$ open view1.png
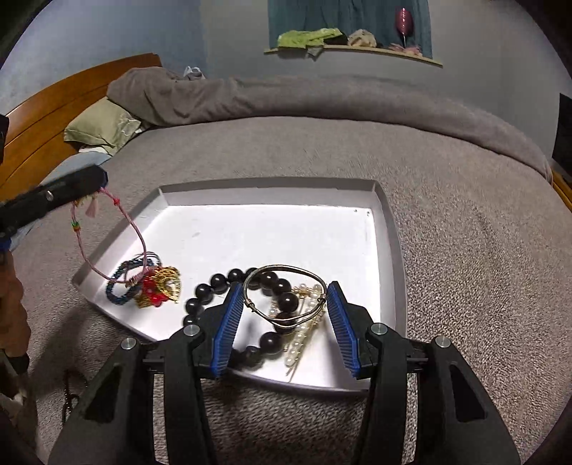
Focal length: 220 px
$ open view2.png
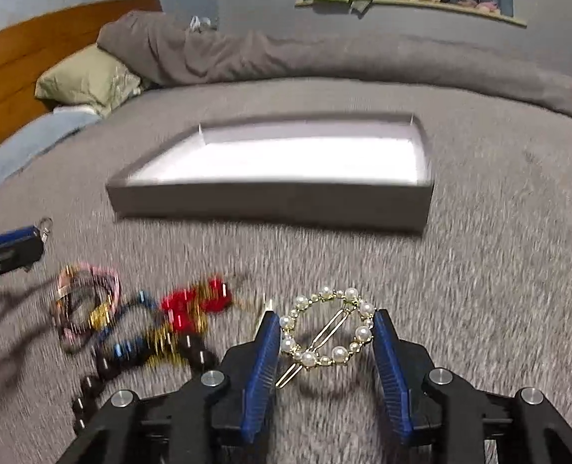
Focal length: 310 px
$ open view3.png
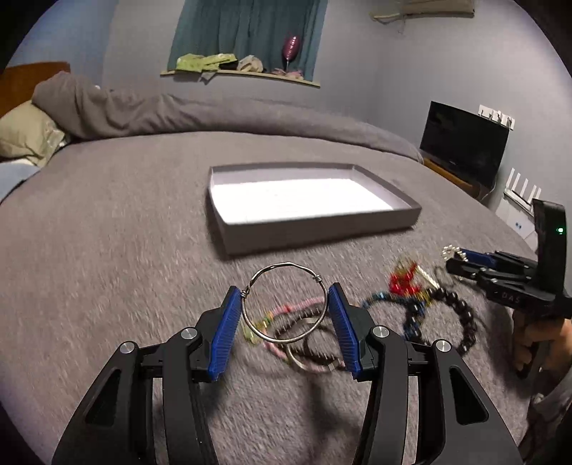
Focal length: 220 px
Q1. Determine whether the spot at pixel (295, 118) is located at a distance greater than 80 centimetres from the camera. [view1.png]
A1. No.

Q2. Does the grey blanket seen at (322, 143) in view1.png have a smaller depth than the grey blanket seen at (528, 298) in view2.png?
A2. No.

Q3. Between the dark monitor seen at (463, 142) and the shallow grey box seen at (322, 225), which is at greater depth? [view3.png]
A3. dark monitor

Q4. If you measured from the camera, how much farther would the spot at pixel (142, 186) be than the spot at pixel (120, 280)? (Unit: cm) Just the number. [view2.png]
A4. 3.9

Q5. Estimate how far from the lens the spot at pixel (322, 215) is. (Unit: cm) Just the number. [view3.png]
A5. 22.4

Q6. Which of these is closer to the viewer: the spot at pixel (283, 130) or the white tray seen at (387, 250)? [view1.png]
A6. white tray seen at (387, 250)

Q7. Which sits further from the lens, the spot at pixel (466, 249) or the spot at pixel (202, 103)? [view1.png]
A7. spot at pixel (202, 103)

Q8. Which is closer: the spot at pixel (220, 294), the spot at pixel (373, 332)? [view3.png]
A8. spot at pixel (373, 332)

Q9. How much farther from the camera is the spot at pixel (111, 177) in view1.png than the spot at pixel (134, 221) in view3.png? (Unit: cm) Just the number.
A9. 23.4

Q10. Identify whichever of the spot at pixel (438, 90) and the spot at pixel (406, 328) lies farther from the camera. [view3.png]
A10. spot at pixel (438, 90)

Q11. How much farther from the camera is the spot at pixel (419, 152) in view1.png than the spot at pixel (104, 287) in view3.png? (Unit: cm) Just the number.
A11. 19.2

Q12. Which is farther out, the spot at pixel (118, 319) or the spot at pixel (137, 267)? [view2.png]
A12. spot at pixel (137, 267)

